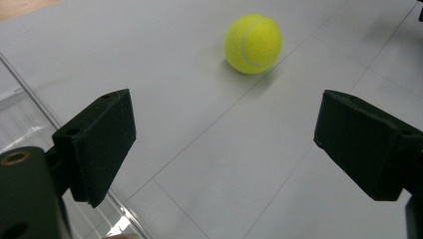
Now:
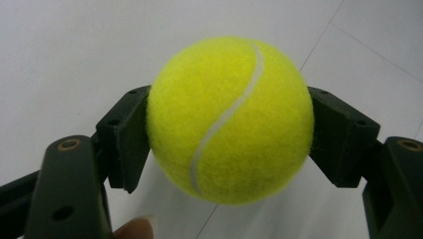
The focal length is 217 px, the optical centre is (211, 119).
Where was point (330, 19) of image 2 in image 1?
[311, 33]
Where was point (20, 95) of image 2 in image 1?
[169, 38]
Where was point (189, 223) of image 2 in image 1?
[237, 92]
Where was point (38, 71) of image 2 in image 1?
[177, 32]
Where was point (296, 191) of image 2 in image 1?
[290, 91]
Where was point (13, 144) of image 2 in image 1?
[164, 53]
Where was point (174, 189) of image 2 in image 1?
[231, 79]
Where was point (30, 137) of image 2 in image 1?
[171, 52]
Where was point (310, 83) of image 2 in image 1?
[299, 54]
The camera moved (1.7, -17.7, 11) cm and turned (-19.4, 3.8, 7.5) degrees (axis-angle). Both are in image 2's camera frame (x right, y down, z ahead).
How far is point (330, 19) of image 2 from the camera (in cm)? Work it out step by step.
In image 1: (311, 33)
Lens distortion: small
Without the rotation = (311, 33) rotated by (19.4, -3.8, -7.5) degrees = (296, -80)
Disparity in y = -80 − 19 = -99 px
Pixels from centre = -80 − 119 = -199 px
Depth = (focal length × move down − pixels from centre × move ahead) / disparity = (217 × (-17.7) − (-199) × 11) / (-99) = (-3840.9 − (-2189)) / (-99) = -1651.9 / (-99) = 16.7 cm
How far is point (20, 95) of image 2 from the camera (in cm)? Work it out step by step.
In image 1: (169, 38)
Lens distortion: small
Without the rotation = (169, 38) rotated by (19.4, -3.8, -7.5) degrees = (125, -55)
Disparity in y = -55 − 95 = -150 px
Pixels from centre = -55 − 119 = -174 px
Depth = (focal length × move down − pixels from centre × move ahead) / disparity = (217 × (-17.7) − (-174) × 11) / (-150) = (-3840.9 − (-1914)) / (-150) = -1926.9 / (-150) = 12.8 cm
